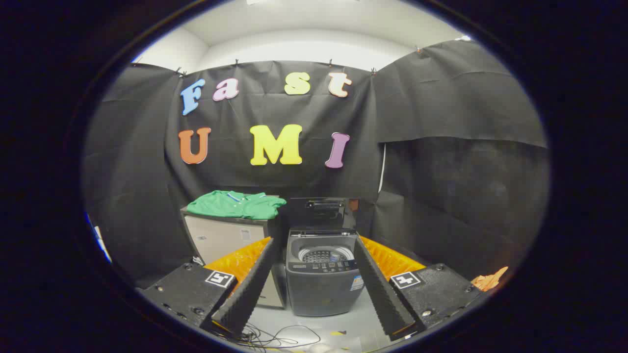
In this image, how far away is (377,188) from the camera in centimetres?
118.4

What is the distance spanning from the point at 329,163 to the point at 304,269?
0.846 m

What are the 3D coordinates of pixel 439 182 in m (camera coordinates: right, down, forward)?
(0.678, 0.027, 0.694)

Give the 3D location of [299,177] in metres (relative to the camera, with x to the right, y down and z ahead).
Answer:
(-0.136, -0.010, 1.135)

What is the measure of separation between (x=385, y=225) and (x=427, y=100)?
3.295ft

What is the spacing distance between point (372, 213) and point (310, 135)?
85.0cm

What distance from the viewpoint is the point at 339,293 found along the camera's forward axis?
59.4cm

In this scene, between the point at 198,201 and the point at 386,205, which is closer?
the point at 198,201

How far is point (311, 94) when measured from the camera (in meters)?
1.019

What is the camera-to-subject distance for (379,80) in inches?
37.58

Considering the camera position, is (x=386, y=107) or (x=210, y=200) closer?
(x=210, y=200)

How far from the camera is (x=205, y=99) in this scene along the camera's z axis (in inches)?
32.85

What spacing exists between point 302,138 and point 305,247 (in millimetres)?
810

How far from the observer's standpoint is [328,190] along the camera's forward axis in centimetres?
120.2

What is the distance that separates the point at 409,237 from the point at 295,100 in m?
1.354

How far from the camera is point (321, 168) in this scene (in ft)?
3.793

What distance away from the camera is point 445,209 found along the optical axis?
643 millimetres

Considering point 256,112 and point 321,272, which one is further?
point 256,112

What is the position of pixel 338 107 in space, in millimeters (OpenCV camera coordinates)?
(150, -622, 1081)

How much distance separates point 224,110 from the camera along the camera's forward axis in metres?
0.905

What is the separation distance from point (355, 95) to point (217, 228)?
1320mm
